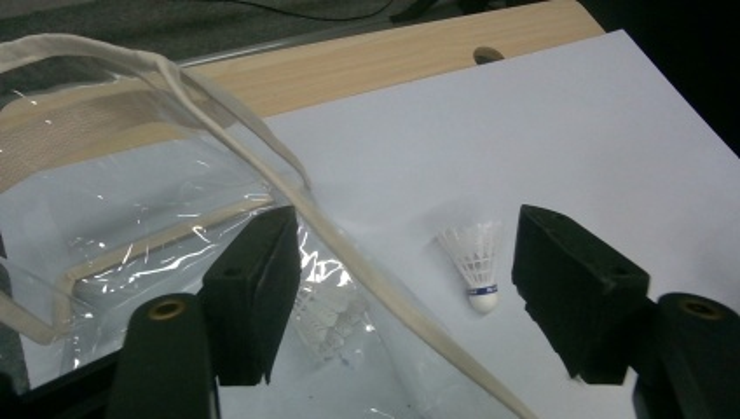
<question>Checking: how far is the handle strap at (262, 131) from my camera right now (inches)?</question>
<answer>Approximately 9.5 inches.</answer>
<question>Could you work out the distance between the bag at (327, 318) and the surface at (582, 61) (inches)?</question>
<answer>Estimated: 19.6 inches.</answer>
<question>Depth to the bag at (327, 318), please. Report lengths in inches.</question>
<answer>About 12.5 inches.</answer>
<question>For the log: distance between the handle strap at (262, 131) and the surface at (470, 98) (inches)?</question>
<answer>I'd say 11.7 inches.</answer>
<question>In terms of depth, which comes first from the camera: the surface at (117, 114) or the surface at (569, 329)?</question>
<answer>The surface at (569, 329) is nearer the lens.</answer>
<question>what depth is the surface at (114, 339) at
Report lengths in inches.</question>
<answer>About 11.0 inches.</answer>
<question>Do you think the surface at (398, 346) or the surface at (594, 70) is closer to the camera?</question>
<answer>Looks like the surface at (398, 346).</answer>
